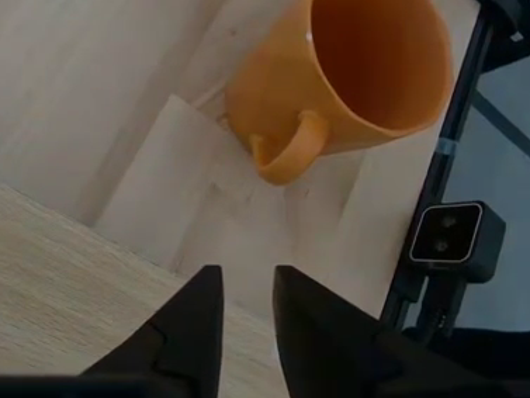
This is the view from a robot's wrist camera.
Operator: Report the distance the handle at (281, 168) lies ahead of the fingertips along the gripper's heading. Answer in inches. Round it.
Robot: 4 in
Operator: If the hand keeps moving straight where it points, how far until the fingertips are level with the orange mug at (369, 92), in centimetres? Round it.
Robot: 18 cm
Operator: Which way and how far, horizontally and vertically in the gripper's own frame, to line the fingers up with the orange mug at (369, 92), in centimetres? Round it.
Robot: 8 cm to the right, 3 cm up
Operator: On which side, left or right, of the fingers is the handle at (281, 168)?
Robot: Right
